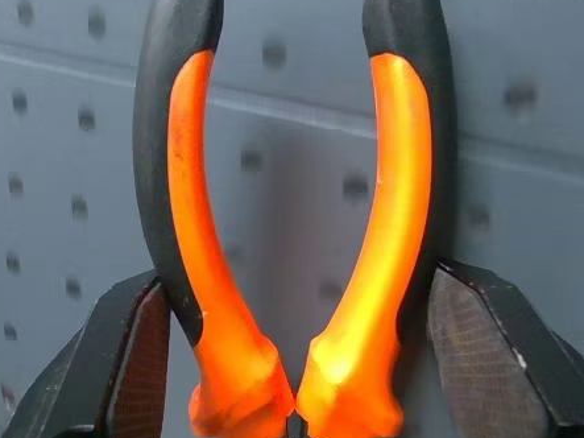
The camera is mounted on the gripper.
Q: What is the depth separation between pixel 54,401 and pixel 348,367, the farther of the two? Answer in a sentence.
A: The depth of pixel 348,367 exceeds that of pixel 54,401 by 0.03 m.
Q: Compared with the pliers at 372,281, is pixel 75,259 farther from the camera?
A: Yes
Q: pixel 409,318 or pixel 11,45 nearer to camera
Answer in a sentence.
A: In the depth comparison of pixel 409,318 and pixel 11,45, the closer one is pixel 409,318.
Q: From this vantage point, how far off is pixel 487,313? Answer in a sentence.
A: From where the picture was taken, pixel 487,313 is about 0.08 m away.
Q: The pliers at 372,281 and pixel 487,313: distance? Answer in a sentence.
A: The distance separating the pliers at 372,281 and pixel 487,313 is roughly 0.02 m.
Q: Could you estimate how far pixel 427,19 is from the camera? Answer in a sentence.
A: The camera is separated from pixel 427,19 by 0.09 m.
